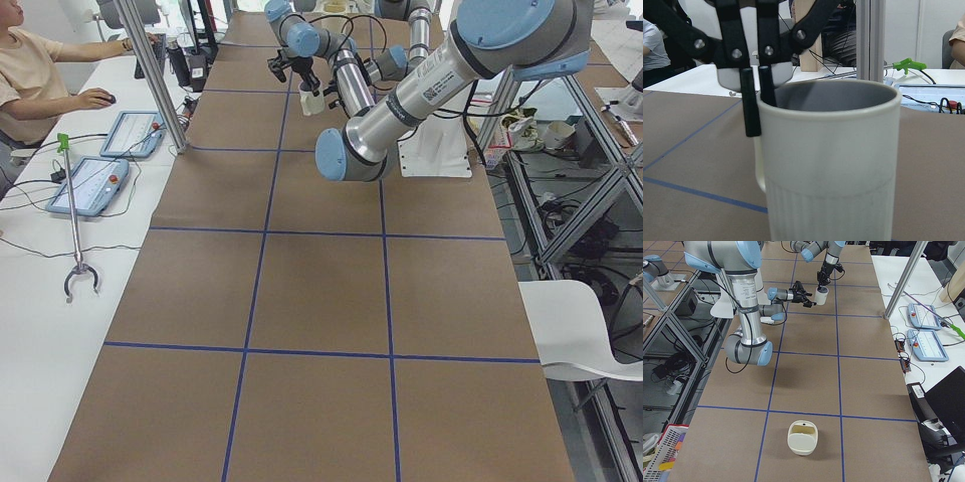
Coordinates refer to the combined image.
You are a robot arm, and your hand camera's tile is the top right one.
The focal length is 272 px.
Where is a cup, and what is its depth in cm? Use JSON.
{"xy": [829, 153], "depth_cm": 12.8}
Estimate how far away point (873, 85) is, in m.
0.180
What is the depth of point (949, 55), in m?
1.492
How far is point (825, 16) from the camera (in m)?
0.154
